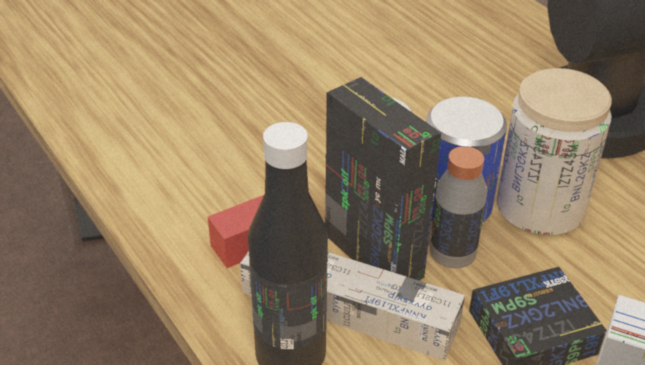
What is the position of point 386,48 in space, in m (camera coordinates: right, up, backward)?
(0.079, 0.166, -1.130)

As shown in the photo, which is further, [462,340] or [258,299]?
[462,340]

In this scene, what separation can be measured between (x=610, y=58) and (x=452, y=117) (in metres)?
0.197

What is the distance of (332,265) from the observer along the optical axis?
0.793 metres

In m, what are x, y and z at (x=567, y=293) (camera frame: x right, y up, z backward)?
(0.211, -0.096, -0.783)

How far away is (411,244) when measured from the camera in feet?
2.591

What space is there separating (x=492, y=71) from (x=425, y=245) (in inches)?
14.21

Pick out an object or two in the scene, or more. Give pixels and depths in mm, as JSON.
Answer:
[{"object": "bottle", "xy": [288, 257], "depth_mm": 657}]

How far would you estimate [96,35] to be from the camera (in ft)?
3.767

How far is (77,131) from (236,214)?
0.259m

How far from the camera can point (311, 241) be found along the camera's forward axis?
0.660 meters

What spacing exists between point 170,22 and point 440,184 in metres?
0.517

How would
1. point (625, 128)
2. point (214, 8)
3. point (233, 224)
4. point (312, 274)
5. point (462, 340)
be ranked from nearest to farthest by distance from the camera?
point (312, 274)
point (462, 340)
point (233, 224)
point (625, 128)
point (214, 8)

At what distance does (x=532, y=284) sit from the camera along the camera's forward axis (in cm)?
79.1

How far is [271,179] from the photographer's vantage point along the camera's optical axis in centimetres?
63.2

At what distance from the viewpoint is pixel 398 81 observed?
107.5cm

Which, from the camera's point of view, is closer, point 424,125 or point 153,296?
point 424,125

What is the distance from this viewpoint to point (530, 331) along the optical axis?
75.2 cm
